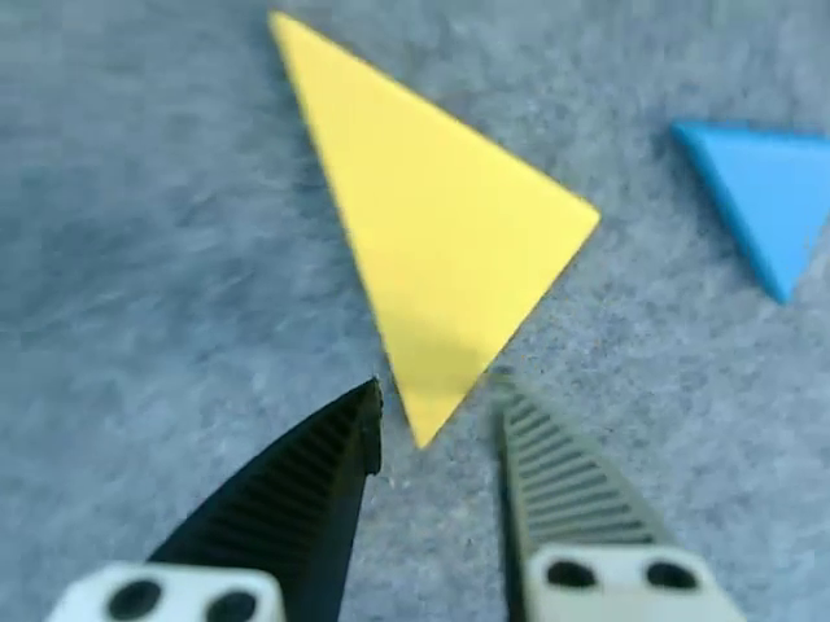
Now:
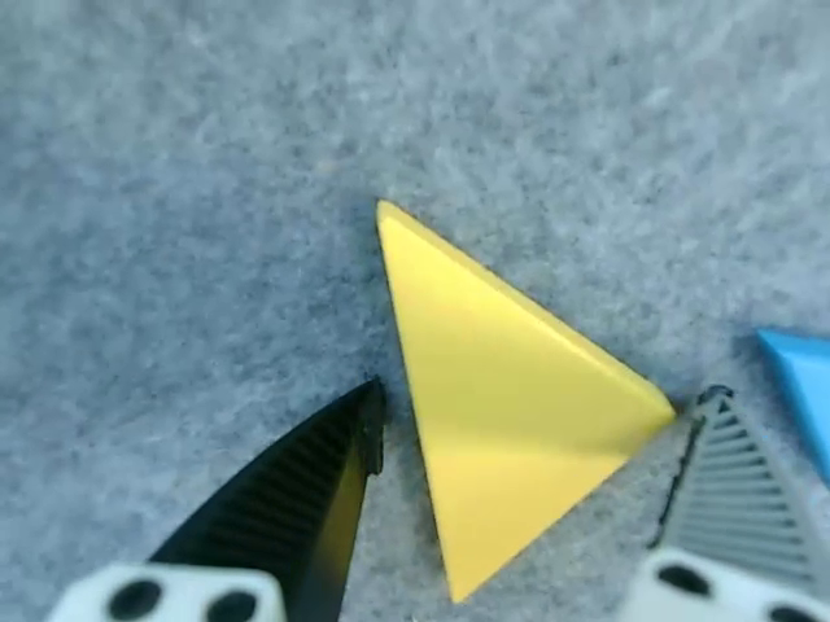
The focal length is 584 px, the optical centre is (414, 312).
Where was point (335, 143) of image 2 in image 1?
out of view
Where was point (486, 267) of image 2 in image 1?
[397, 79]
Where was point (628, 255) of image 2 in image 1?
[533, 53]
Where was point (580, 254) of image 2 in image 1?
[486, 56]
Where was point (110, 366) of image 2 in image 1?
[56, 221]
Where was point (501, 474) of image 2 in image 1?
[443, 300]
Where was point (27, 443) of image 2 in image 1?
out of view
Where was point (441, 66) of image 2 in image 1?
out of view
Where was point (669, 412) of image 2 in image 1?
[595, 215]
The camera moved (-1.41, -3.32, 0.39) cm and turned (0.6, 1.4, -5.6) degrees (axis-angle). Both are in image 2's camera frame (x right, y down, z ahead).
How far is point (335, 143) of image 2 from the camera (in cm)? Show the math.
Same point in image 1: out of view, so can't triangulate
Depth by eye ≈ 9.0 cm
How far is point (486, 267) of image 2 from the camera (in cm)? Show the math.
Same point in image 1: (397, 79)
Lens distortion: small
Corrected for the turn = (397, 79) rotated by (-0.6, -1.4, 5.6) degrees = (405, 85)
Disparity in y = 85 − 267 = -182 px
Pixels from centre = 85 − 312 = -227 px
Depth = (focal length × move down − pixels from centre × move ahead) ÷ disparity = (584 × (-3.32) − (-227) × 0.39) ÷ (-182) = (-1938.88 − (-88.53)) ÷ (-182) = -1850.35 ÷ (-182) = 10.2 cm
